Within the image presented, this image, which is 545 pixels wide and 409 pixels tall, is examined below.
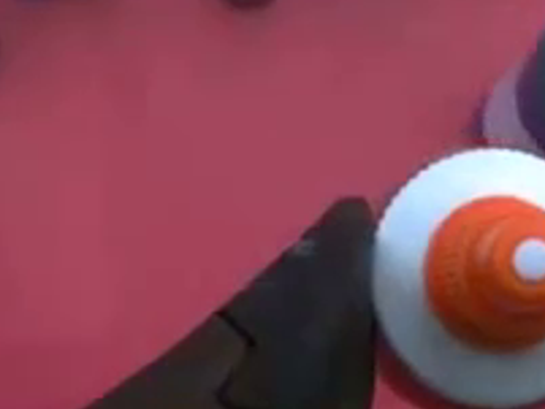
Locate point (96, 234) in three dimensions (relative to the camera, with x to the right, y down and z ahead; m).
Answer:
(-0.046, 0.007, 0.249)

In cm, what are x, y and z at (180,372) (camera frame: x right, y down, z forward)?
(-0.6, 1.2, 6.8)

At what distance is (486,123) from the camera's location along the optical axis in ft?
0.744

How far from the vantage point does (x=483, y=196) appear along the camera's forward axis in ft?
0.300

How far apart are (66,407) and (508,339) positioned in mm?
179

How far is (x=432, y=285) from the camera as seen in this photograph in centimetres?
9.0

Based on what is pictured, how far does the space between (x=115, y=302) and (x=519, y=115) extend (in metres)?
0.119

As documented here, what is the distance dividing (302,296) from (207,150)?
0.173m

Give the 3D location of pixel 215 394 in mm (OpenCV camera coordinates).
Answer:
(-4, 13, 65)

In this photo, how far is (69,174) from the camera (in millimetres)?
250

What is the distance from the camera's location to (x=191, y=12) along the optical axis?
25.3 centimetres

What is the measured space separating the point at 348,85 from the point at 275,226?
4.5cm

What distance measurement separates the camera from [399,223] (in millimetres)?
95

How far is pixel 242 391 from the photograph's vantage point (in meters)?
0.064

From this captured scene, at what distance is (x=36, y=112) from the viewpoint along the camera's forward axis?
0.252 m

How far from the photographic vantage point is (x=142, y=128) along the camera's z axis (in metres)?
0.250

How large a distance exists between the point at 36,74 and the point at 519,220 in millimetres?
193
